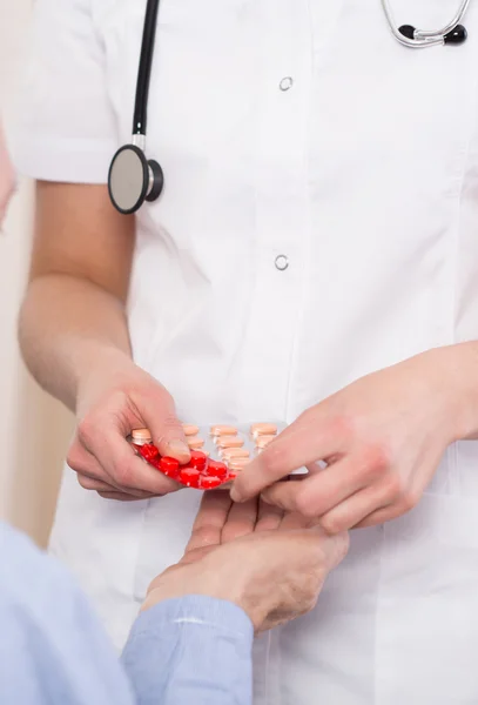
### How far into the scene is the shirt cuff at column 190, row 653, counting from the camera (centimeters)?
Roughly 87.5 cm from the viewpoint.

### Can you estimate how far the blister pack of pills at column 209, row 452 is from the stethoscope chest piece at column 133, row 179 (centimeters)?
Roughly 21.7 cm in a straight line.

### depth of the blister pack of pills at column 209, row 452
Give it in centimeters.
105.8 cm, roughly.

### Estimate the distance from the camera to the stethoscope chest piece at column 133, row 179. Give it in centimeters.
It's about 112.1 cm away.

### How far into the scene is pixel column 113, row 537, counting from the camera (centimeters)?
That's 110.9 cm.

